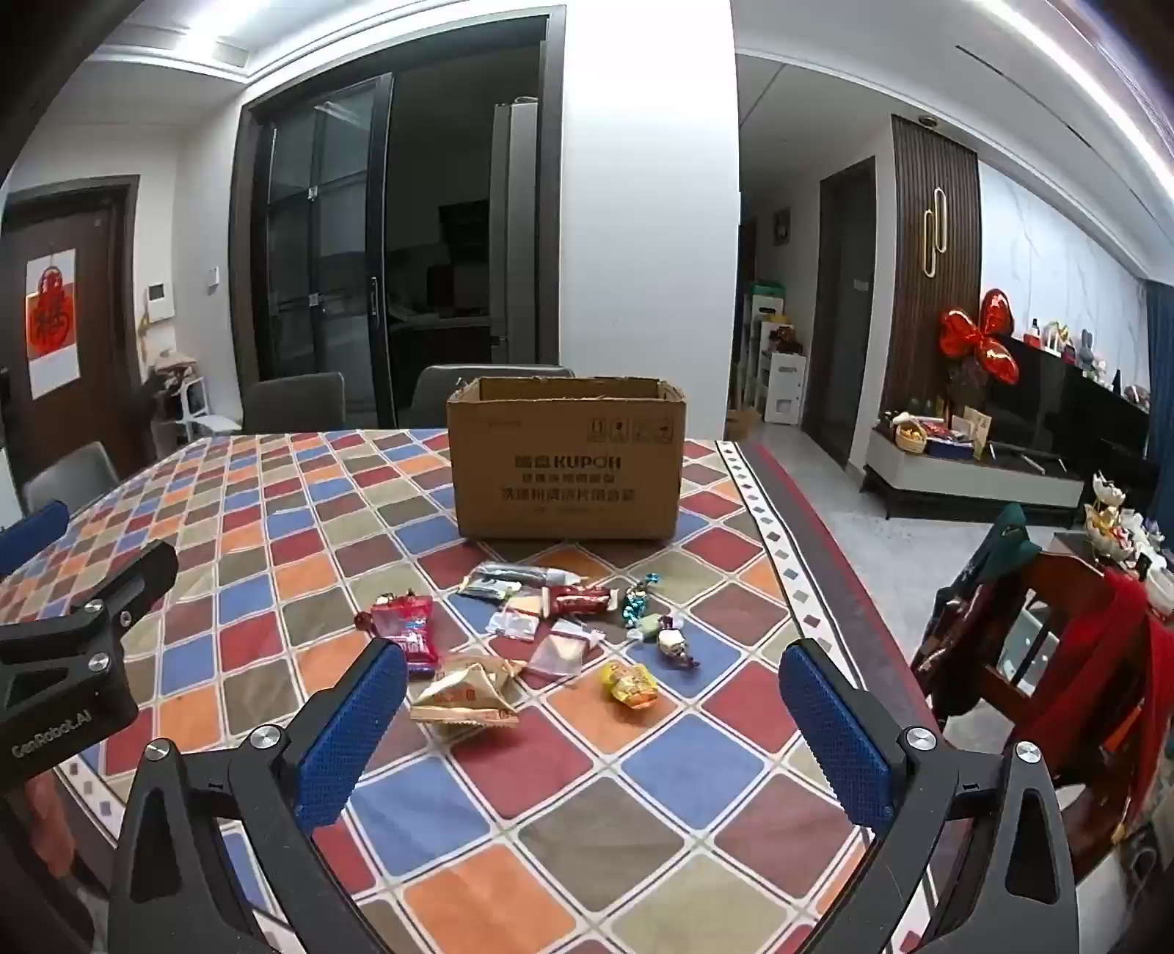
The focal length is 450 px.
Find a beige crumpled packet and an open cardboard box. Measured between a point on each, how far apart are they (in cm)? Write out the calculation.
Beige crumpled packet: pixel (465, 690), depth ≈ 25.8 cm
Open cardboard box: pixel (564, 470), depth ≈ 43.9 cm
Gap in the image plane ≈ 15.8 cm
Depth gap = 43.9 − 25.8 = 18.1 cm
Distance = √(gap in the image plane² + depth gap²) = √(15.8² + 18.1²) = 24.0 cm
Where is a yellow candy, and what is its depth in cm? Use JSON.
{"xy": [630, 683], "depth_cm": 28.8}
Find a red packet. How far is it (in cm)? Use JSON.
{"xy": [403, 624], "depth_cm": 32.6}
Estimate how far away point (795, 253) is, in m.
3.244
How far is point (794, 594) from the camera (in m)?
0.397
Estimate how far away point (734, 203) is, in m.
1.203
